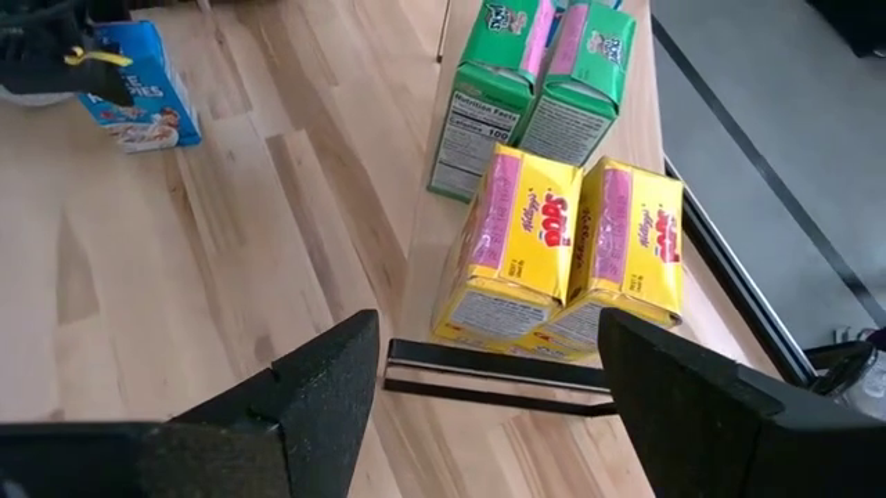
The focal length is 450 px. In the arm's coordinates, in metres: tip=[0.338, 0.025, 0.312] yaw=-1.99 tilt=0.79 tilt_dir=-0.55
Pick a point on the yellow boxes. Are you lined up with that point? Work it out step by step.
Yellow boxes: at (561, 263)
Going straight down, the gripper lands at: (417, 416)
Gap right in the picture ≈ 0.042 m
Gap up in the picture ≈ 0.042 m
Picture right, in the arm's axes = (cos(yaw), sin(yaw)) = (cos(-1.99), sin(-1.99)) = (-0.407, -0.913)
Picture up, in the arm's axes = (-sin(yaw), cos(yaw)) = (0.913, -0.407)
Move = gap right × picture right + gap up × picture up = 0.042 × (-0.407, -0.913) + 0.042 × (0.913, -0.407) = (0.021, -0.055) m
Goal = tip + move = (0.338, 0.025) + (0.021, -0.055) = (0.359, -0.030) m
Length of the move = √(0.021² + (-0.055)²) = 0.059 m
Lined up (within 0.02 m)? 0.059 ≥ 0.02, so no
